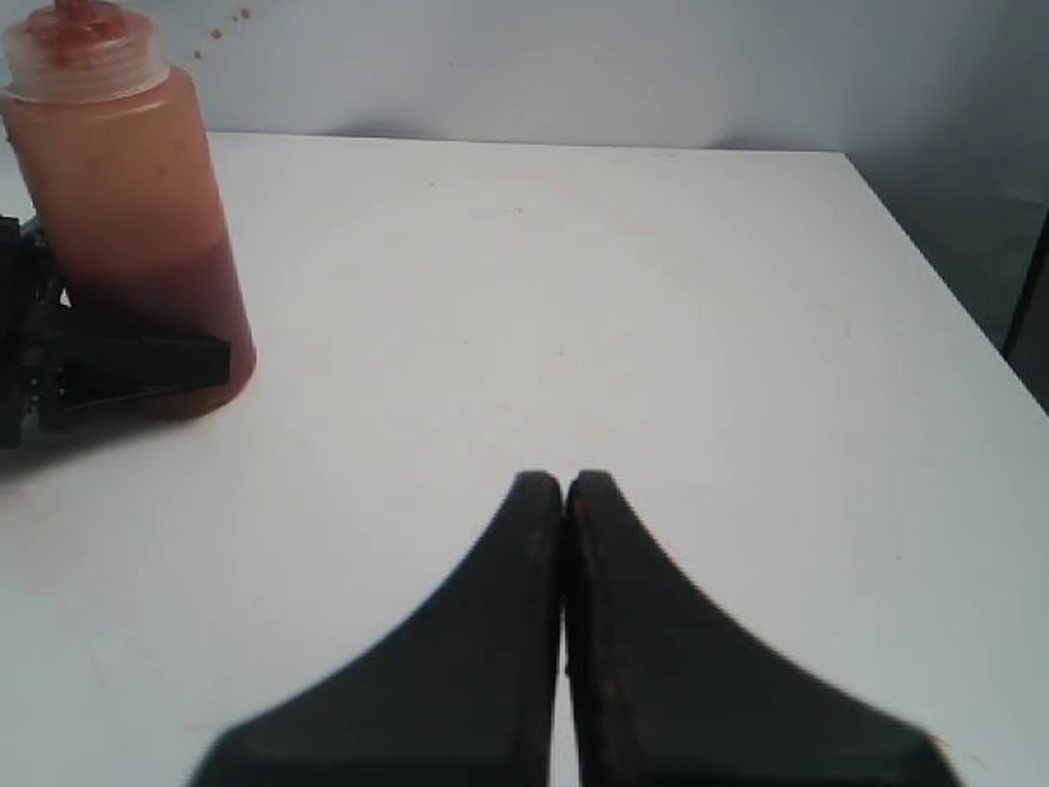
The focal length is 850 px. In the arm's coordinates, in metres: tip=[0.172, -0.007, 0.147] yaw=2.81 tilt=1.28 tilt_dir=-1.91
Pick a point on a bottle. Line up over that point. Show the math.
Bottle: at (130, 219)
Spot straight below the gripper: below the image
Offset right in the image ≈ -0.175 m
Offset up in the image ≈ 0.244 m
Image right, in the arm's axes = (cos(yaw), sin(yaw)) = (cos(2.81), sin(2.81)) = (-0.946, 0.326)
Image up, in the arm's axes = (-sin(yaw), cos(yaw)) = (-0.326, -0.946)
Move = offset right * image right + offset up * image up = -0.175 * (-0.946, 0.326) + 0.244 * (-0.326, -0.946) = (0.086, -0.288) m
New position = tip + move = (0.172, -0.007) + (0.086, -0.288) = (0.258, -0.295) m
Length of the move = sqrt(0.086^2 + (-0.288)^2) = 0.301 m
Lined up already (within 0.02 m)? 0.301 >= 0.02, so no
